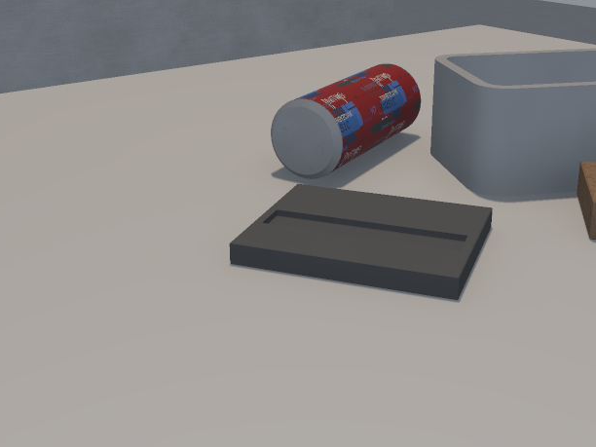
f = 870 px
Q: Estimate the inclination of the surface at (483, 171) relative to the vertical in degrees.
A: 0°.
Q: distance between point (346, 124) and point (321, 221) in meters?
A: 0.098 m.
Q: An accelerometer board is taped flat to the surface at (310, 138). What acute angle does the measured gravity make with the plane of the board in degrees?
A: 0°.
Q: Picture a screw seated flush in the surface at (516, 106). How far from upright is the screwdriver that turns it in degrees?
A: 90°.
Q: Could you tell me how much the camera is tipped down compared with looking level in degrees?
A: 22°.
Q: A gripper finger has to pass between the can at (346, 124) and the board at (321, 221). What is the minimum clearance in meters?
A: 0.035 m.
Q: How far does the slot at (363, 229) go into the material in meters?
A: 0.003 m.
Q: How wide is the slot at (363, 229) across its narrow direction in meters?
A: 0.021 m.
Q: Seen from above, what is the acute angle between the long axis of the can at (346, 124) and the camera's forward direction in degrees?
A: 31°.
